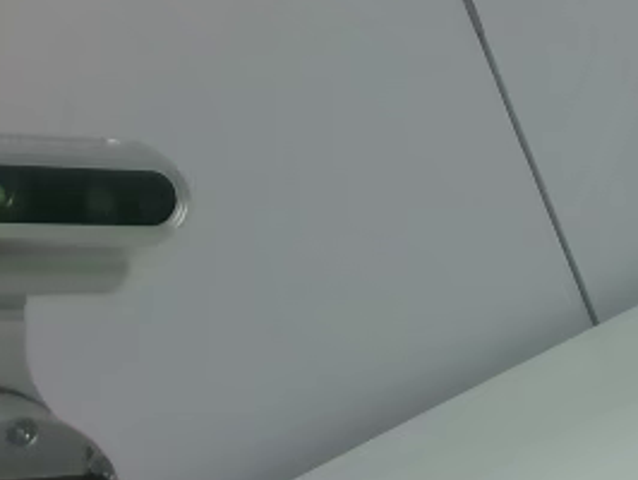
Q1. What's the distance to point (217, 277) from the camera position (inches)?
A1. 32.4

Q2. In the actual world, point (68, 346) is how far from point (152, 279) (inches)?
A2. 2.3

Q3. What is the true 3D distance from point (217, 277) to point (281, 260) (inches)?
A3. 1.5

Q4. From where this photo was taken, how far away is point (152, 279) (inches)?
A4. 32.0

